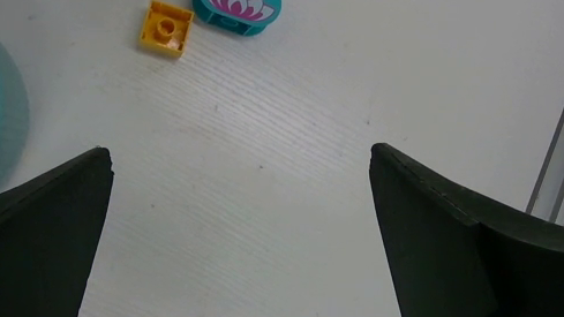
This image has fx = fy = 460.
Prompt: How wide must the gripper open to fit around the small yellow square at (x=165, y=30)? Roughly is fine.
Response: I'd estimate 0.03 metres.

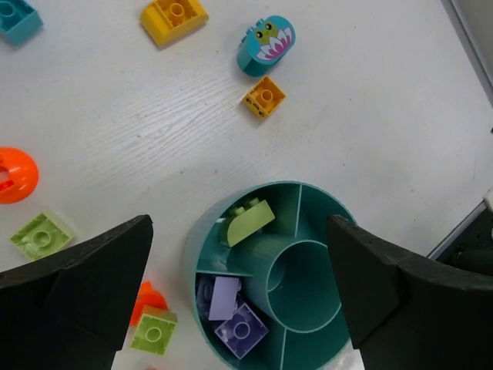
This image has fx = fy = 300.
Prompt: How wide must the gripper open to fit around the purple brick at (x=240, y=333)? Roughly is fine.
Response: I'd estimate 0.03 metres.

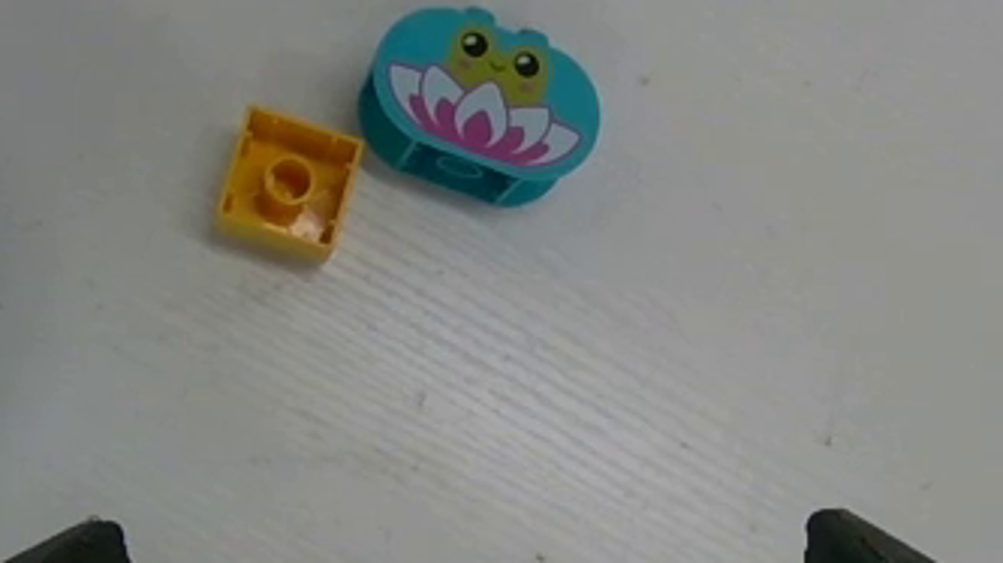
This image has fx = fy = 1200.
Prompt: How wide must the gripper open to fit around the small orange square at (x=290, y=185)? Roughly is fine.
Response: I'd estimate 0.03 metres.

